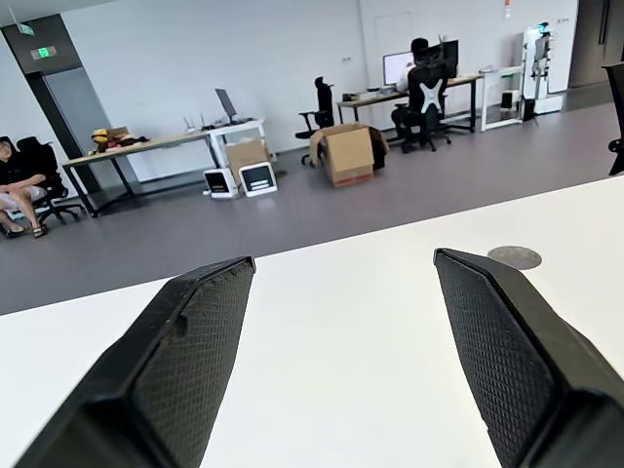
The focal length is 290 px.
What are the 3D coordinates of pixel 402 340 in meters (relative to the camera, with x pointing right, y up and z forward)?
(0.079, -0.089, 0.289)

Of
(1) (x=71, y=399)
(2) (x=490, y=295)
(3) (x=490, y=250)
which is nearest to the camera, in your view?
(1) (x=71, y=399)

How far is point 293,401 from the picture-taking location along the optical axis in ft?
0.836

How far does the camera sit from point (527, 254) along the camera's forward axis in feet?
1.211

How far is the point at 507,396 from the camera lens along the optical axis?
6.3cm

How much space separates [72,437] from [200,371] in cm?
2.6

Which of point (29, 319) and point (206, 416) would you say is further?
point (29, 319)

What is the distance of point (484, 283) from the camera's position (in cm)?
7.1

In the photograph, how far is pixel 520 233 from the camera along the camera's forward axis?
408mm

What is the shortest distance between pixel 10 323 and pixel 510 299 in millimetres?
653

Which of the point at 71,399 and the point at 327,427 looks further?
the point at 327,427

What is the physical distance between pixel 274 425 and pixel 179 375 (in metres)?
0.214

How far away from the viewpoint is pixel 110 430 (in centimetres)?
4.9

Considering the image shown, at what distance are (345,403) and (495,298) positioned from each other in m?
0.215

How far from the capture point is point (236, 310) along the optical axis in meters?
0.090

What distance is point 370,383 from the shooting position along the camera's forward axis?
0.844 feet

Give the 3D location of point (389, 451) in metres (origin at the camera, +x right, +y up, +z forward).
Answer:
(0.049, -0.144, 0.212)

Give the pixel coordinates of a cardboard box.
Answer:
(349, 154)
